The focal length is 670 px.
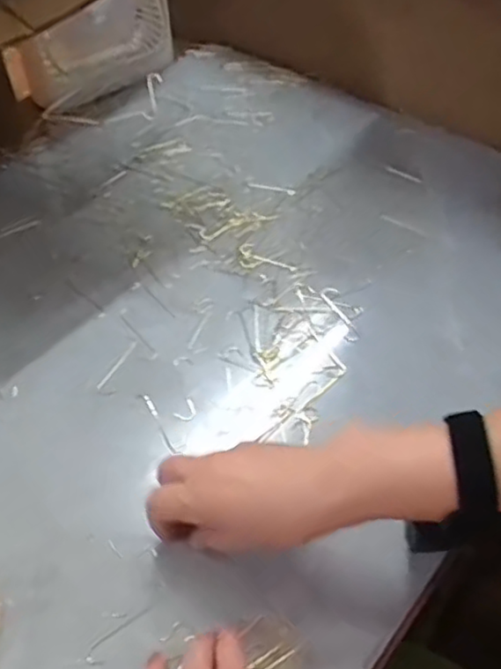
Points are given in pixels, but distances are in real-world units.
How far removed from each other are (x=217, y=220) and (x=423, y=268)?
8.28 inches

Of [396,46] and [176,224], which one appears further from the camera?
[396,46]

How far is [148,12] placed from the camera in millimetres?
903

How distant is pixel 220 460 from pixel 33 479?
0.16 meters

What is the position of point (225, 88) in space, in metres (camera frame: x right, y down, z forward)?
(-0.030, -0.306, 0.882)

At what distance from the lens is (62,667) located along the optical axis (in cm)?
39.0

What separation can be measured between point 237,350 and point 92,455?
0.487ft

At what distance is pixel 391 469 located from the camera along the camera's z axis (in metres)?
0.35

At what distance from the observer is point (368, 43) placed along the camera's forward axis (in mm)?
834

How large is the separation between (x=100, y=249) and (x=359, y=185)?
0.918ft

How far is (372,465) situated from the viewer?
356 mm

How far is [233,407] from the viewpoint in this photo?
0.53 meters

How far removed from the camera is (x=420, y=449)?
0.35 m

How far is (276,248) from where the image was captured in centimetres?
66.9

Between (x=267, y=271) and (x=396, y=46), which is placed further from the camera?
(x=396, y=46)

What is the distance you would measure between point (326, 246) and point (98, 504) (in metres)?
0.34

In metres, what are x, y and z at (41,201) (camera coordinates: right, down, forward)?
(-0.213, -0.134, 0.712)

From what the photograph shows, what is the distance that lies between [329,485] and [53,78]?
694mm

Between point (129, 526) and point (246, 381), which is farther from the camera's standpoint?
point (246, 381)

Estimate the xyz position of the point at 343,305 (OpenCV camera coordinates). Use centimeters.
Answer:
(8.4, -2.5, 60.4)

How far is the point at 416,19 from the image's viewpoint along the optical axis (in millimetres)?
767

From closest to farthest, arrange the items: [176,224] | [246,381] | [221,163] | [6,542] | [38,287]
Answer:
[6,542]
[246,381]
[38,287]
[176,224]
[221,163]

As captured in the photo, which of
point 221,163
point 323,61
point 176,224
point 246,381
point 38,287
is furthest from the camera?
point 323,61
